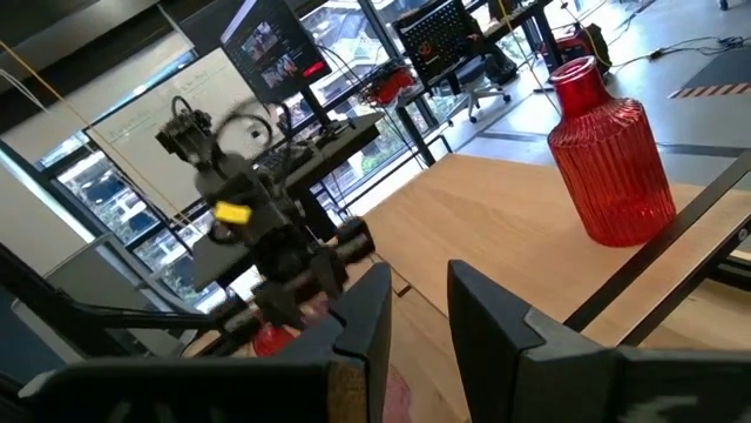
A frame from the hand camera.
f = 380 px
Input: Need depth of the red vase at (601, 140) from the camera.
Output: 23.2 centimetres
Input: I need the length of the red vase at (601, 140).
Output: 13.1 centimetres
